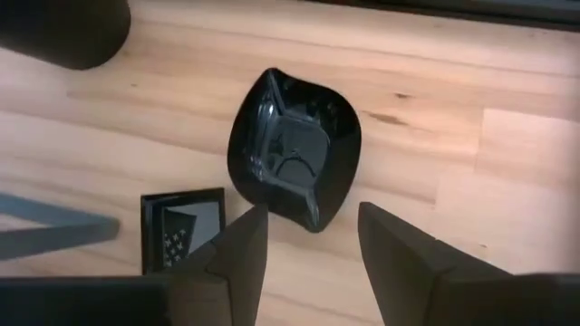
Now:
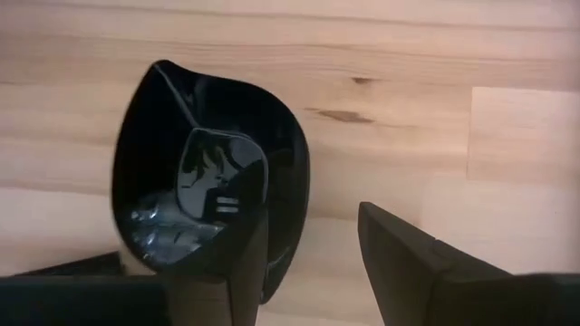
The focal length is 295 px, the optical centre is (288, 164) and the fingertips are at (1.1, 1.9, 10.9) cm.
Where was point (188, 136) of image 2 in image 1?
[279, 120]
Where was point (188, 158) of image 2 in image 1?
[275, 135]
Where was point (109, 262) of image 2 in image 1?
[221, 191]
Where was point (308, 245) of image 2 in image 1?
[350, 206]
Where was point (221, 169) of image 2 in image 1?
[296, 145]
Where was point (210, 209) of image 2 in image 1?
[285, 171]
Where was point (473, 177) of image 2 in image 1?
[479, 172]
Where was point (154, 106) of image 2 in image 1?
[261, 98]
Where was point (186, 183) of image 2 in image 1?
[272, 152]
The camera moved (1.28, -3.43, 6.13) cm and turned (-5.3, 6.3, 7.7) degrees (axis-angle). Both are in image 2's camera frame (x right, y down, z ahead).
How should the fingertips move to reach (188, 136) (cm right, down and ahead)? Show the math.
Match in image 1: (279, 120)
Lens distortion: small
Corrected for the turn = (279, 120) rotated by (5.3, -6.3, -7.7) degrees = (238, 95)
Parallax in x = 238 - 188 = 50 px
Pixels from centre = 238 - 288 = -50 px
Depth = (focal length * move right - pixels from centre * move ahead) / parallax = (295 * 1.28 - (-50) * 6.13) / 50 = (377.6 - (-306.5)) / 50 = 684.1 / 50 = 13.7 cm
Right of the camera = (x - centre x) * depth / focal length = (188 - 288) * 13.7 / 295 = -4.6 cm
Down from the camera = (y - centre y) * depth / focal length = (136 - 164) * 13.7 / 295 = -1.3 cm
Offset = (right, down, depth) - fingertips = (-4.6, -1.3, 13.7) - (1.1, 1.9, 10.9) = (-5.7, -3.2, 2.8) cm
Between the fingers? no
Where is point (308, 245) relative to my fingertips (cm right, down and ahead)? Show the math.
Match in image 1: (350, 206)
Lens distortion: small
Corrected for the turn = (350, 206) rotated by (5.3, -6.3, -7.7) degrees = (320, 172)
Parallax in y = 172 - 245 = -73 px
Pixels from centre = 172 - 164 = 8 px
Depth = (focal length * move down - pixels from centre * move ahead) / parallax = (295 * (-3.43) - 8 * 6.13) / (-73) = (-1011.85 - 49.04) / (-73) = -1060.89 / (-73) = 14.5 cm
Right of the camera = (x - centre x) * depth / focal length = (308 - 288) * 14.5 / 295 = 1.0 cm
Down from the camera = (y - centre y) * depth / focal length = (245 - 164) * 14.5 / 295 = 4.0 cm
Offset = (right, down, depth) - fingertips = (1.0, 4.0, 14.5) - (1.1, 1.9, 10.9) = (-0.1, 2.1, 3.6) cm
Between the fingers? no
